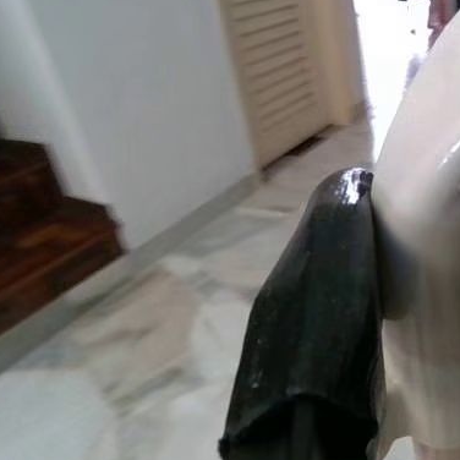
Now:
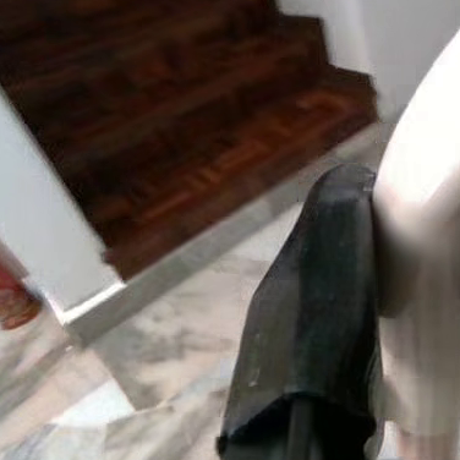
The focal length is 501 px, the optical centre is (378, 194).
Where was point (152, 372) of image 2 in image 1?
out of view
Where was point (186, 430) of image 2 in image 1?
out of view
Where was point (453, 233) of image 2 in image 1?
moved
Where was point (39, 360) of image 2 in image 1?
out of view
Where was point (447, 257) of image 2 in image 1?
moved
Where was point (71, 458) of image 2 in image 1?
out of view
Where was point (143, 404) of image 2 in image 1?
out of view
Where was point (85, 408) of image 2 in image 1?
out of view
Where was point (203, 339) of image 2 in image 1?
out of view
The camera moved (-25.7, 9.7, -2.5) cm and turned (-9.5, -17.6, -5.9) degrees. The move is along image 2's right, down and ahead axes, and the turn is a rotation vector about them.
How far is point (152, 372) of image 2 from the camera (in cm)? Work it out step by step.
Match in image 1: out of view, so can't triangulate
Depth ~ 104.5 cm
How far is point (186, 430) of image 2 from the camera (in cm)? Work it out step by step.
Match in image 1: out of view, so can't triangulate
Depth ~ 92.6 cm
